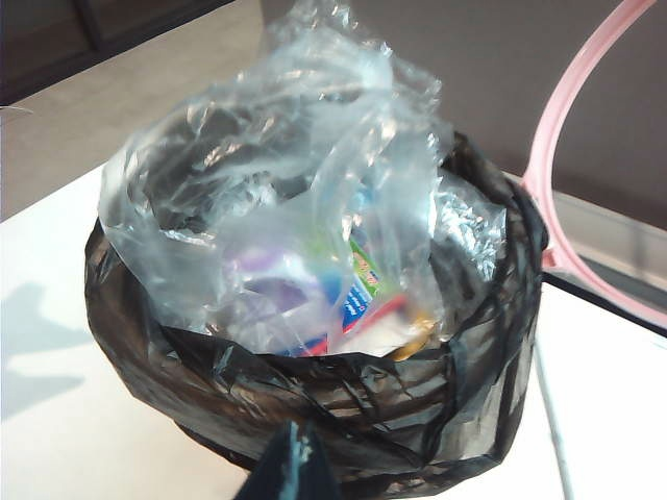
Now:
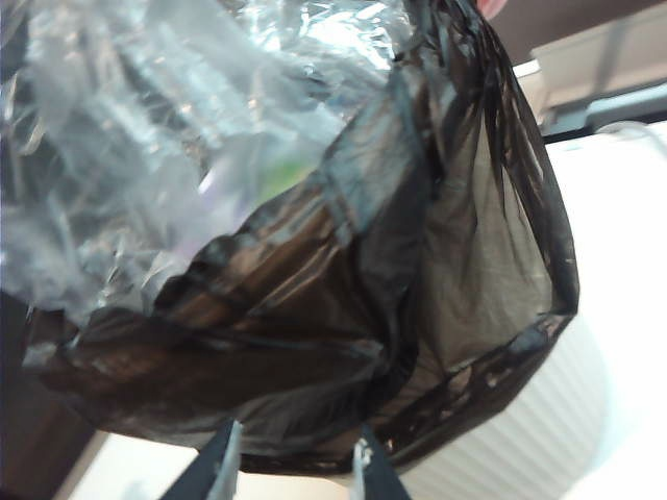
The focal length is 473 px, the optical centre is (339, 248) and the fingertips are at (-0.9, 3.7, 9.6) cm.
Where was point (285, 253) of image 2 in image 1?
[413, 402]
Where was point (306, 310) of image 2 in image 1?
[405, 437]
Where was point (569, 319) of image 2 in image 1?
[495, 462]
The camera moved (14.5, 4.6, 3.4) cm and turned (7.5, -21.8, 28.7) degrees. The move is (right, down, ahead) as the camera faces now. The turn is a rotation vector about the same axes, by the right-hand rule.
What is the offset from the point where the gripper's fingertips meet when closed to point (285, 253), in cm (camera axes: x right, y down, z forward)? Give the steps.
Same point in image 1: (413, 402)
Lens distortion: small
Corrected for the turn = (413, 402) rotated by (-7.5, 21.8, -28.7) degrees = (727, 388)
Parallax in x = 727 - 285 = 442 px
Pixels from centre = 727 - 339 = 388 px
Depth = (focal length · move right - pixels from centre · move ahead) / parallax = (473 · 14.5 - 388 · 3.4) / 442 = (6858.5 - 1319.2) / 442 = 5539.3 / 442 = 12.5 cm
Right of the camera = (x - centre x) · depth / focal length = (285 - 339) · 12.5 / 473 = -1.4 cm
Down from the camera = (y - centre y) · depth / focal length = (253 - 248) · 12.5 / 473 = 0.1 cm
From the fingertips = (right, down, depth) - fingertips = (-1.4, 0.1, 12.5) - (-0.9, 3.7, 9.6) = (-0.5, -3.6, 2.9) cm
If I closed now, would that point be between the fingertips? no
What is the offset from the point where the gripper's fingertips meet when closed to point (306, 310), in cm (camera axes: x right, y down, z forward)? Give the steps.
Same point in image 1: (405, 437)
Lens distortion: small
Corrected for the turn = (405, 437) rotated by (-7.5, 21.8, -28.7) degrees = (743, 433)
Parallax in x = 743 - 306 = 437 px
Pixels from centre = 743 - 339 = 404 px
Depth = (focal length · move right - pixels from centre · move ahead) / parallax = (473 · 14.5 - 404 · 3.4) / 437 = (6858.5 - 1373.6) / 437 = 5484.9 / 437 = 12.6 cm
Right of the camera = (x - centre x) · depth / focal length = (306 - 339) · 12.6 / 473 = -0.9 cm
Down from the camera = (y - centre y) · depth / focal length = (310 - 248) · 12.6 / 473 = 1.7 cm
From the fingertips = (right, down, depth) - fingertips = (-0.9, 1.7, 12.6) - (-0.9, 3.7, 9.6) = (0.0, -2.0, 3.0) cm
If I closed now, would that point be between the fingertips? no
